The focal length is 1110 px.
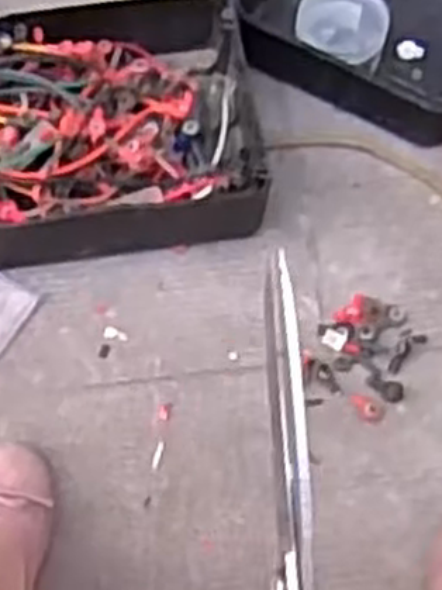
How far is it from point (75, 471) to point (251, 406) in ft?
0.498

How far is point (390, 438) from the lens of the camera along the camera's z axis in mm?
903

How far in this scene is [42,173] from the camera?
93.5 centimetres

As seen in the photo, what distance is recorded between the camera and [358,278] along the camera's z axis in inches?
38.01

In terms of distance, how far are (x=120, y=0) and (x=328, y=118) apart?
0.233m

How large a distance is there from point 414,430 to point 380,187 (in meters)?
0.231

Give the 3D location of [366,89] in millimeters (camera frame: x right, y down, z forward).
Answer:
(131, -184, 1011)

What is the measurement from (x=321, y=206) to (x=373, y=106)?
0.107 m

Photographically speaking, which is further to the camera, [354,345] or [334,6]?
[334,6]

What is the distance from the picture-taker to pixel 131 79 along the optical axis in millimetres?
998

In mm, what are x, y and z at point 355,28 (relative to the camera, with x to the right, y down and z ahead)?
(125, -248, 1056)

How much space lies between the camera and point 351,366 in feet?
3.031

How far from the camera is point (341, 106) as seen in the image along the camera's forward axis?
1033 mm

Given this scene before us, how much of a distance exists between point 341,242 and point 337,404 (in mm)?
152

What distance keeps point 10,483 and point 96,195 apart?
267 millimetres

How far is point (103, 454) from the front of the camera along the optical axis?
0.885m

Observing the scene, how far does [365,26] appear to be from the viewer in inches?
41.43

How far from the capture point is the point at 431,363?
0.933 metres

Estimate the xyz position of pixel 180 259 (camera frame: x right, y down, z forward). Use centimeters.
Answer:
(-3.5, -3.0, 96.9)

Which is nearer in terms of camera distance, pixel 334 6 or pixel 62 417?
pixel 62 417
